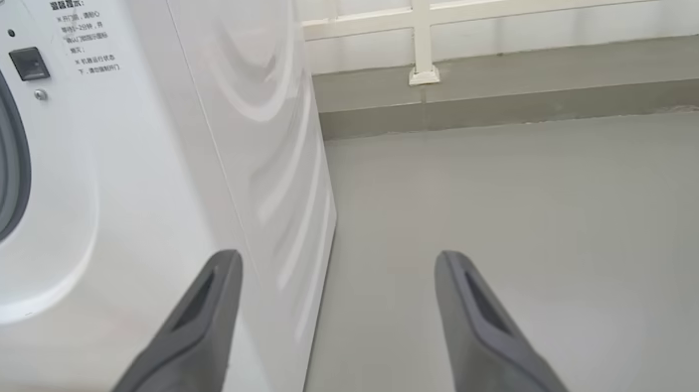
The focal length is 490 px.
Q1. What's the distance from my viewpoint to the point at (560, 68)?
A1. 1232mm.

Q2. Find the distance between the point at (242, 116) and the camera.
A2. 467mm.

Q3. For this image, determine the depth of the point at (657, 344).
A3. 625mm.

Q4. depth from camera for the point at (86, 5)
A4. 293mm.

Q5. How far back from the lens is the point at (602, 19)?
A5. 1306mm.

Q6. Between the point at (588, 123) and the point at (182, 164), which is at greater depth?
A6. The point at (588, 123).

